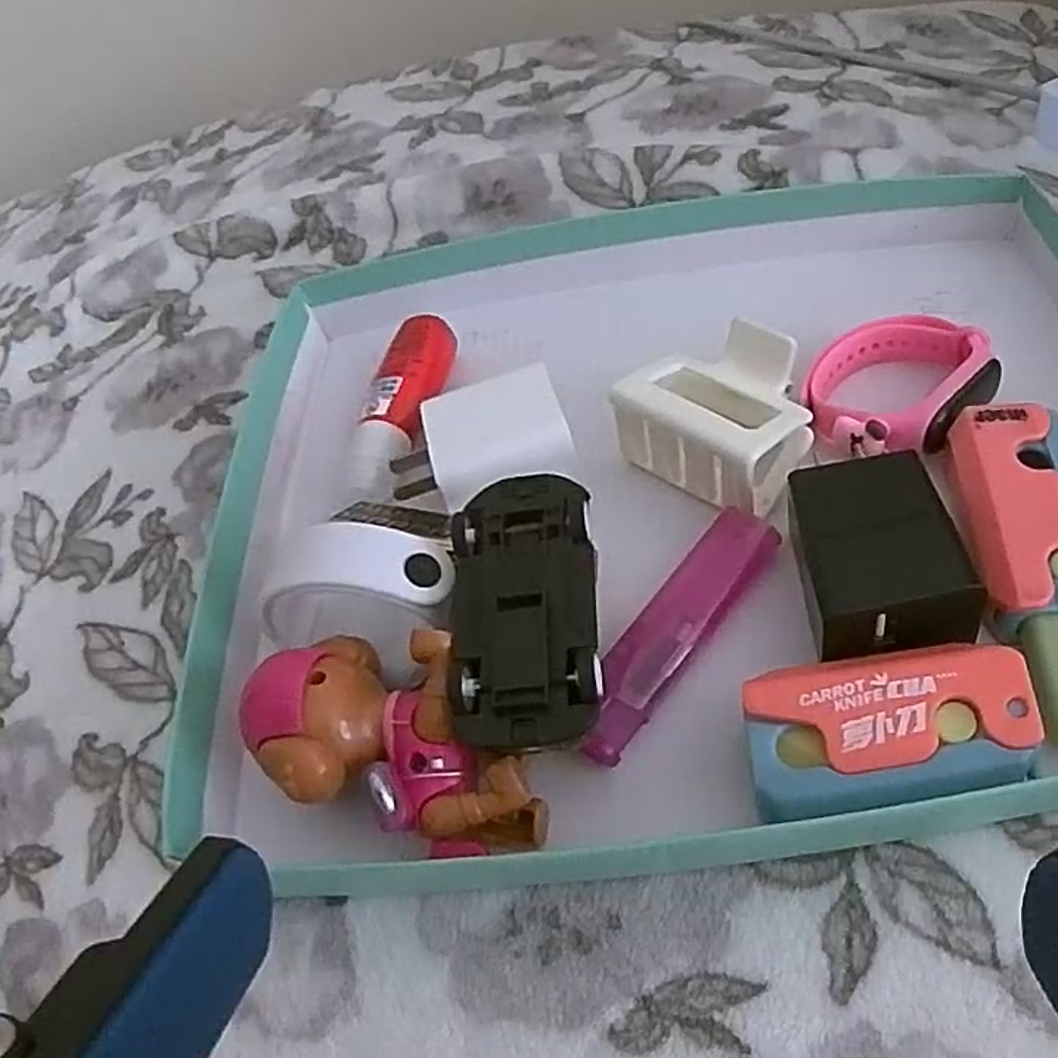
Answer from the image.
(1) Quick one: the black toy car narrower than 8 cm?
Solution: Yes
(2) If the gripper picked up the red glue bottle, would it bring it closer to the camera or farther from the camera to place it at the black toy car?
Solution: Closer
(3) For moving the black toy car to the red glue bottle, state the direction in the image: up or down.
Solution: Up
